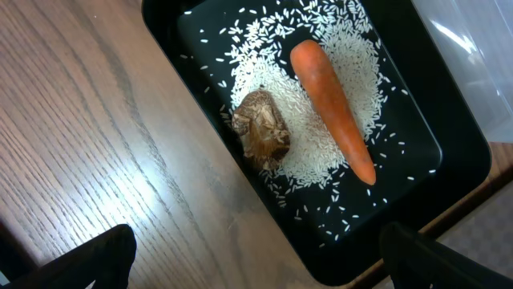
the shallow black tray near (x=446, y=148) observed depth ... 25.3 cm
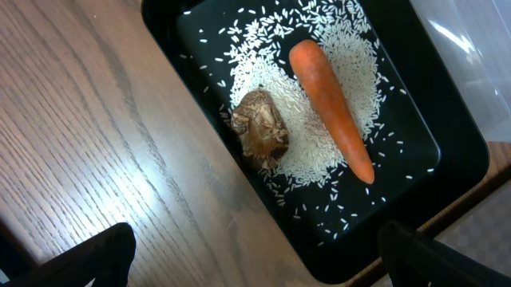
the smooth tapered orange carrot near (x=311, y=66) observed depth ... 20.9 cm
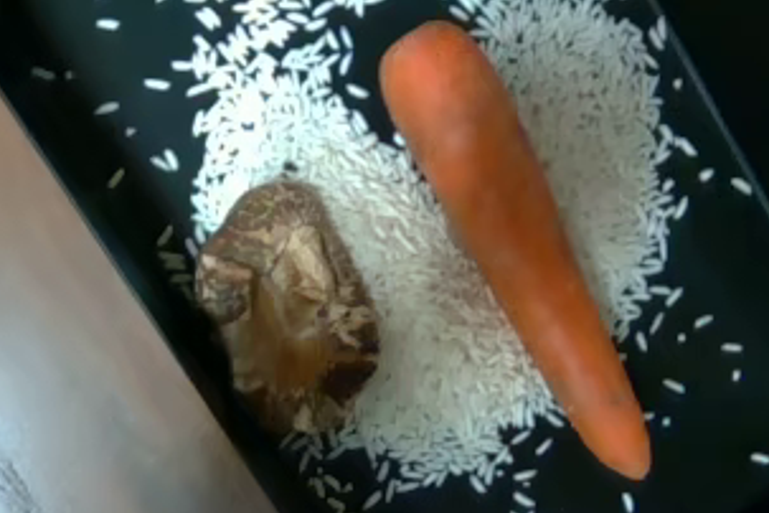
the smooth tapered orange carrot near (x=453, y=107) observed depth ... 21.0 cm
